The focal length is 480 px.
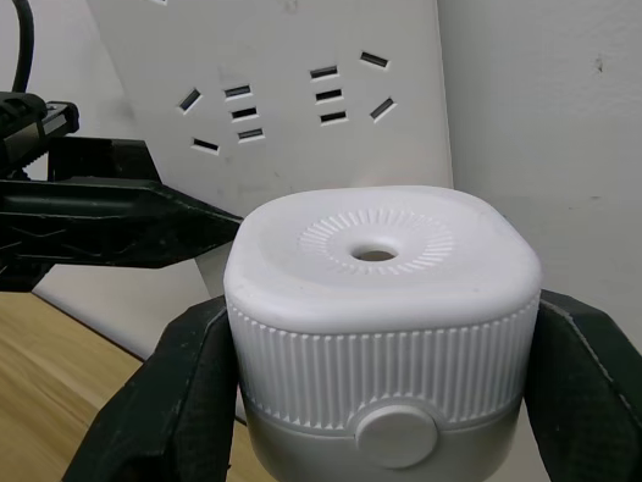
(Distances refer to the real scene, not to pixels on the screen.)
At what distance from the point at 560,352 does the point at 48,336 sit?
480mm

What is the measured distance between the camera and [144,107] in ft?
0.41

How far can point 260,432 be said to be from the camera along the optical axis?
0.08 m

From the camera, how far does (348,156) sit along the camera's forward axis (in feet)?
0.43

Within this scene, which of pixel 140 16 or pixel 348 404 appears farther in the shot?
pixel 140 16

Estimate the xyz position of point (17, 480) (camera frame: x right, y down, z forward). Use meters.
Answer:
(-0.216, 0.170, 0.338)

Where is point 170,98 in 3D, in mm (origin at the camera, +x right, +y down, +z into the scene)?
(-38, -36, 122)

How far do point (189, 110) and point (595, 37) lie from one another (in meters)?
0.13

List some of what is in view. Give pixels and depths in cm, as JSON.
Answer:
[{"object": "white mosquito repellent heater", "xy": [383, 292], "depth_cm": 7.1}]

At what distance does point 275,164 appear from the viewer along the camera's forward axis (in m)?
0.13

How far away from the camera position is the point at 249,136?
128 millimetres

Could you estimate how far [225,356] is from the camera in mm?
83

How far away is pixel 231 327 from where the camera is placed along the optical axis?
0.273 ft

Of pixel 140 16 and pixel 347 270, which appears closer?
pixel 347 270

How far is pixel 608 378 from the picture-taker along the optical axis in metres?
0.06

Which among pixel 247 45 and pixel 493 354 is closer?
pixel 493 354

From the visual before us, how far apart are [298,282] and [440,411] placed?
0.099 ft

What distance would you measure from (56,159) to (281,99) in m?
0.09
